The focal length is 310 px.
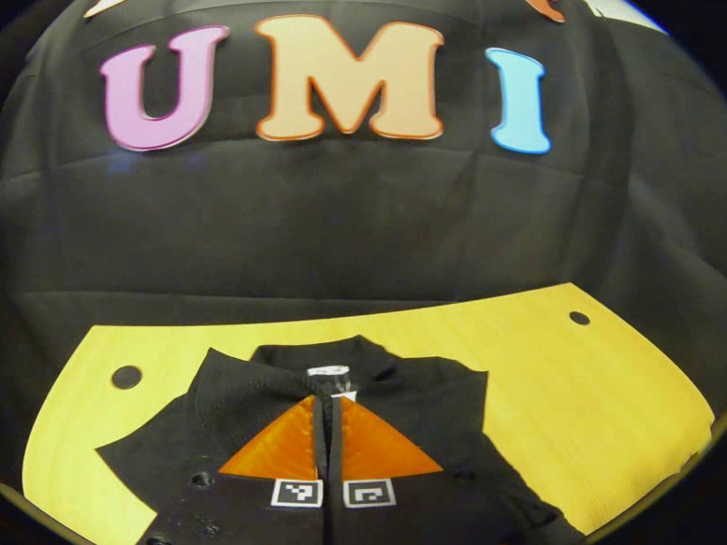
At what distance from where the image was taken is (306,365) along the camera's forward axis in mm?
374

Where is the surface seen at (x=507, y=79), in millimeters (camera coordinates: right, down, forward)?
(320, -451, 442)

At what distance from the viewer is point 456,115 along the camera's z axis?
0.472 meters

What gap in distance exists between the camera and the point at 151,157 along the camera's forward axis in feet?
1.409

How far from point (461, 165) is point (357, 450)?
55.5cm

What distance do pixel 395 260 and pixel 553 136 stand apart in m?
0.504

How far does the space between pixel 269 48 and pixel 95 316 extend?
790 millimetres

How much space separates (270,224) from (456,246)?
0.371m

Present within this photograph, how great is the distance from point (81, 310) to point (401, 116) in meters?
0.885

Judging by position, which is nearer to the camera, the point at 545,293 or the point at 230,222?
the point at 230,222

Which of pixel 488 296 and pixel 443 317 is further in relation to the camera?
pixel 488 296

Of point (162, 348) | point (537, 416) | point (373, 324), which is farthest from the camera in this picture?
point (373, 324)

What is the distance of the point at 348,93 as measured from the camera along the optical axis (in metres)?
0.436

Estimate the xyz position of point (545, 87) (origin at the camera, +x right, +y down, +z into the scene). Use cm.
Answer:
(44.1, -47.4, 45.4)

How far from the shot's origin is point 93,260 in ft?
1.510

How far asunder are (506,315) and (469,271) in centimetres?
14.1

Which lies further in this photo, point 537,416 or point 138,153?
point 138,153

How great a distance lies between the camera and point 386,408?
30.9 cm

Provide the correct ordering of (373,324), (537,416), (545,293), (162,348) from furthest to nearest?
(545,293) → (373,324) → (162,348) → (537,416)

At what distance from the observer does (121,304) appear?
0.516 m

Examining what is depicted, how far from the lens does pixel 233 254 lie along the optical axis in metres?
0.540

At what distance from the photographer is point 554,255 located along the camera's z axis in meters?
0.632

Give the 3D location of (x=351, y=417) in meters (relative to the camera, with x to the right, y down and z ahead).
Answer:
(-0.004, 0.072, 0.116)
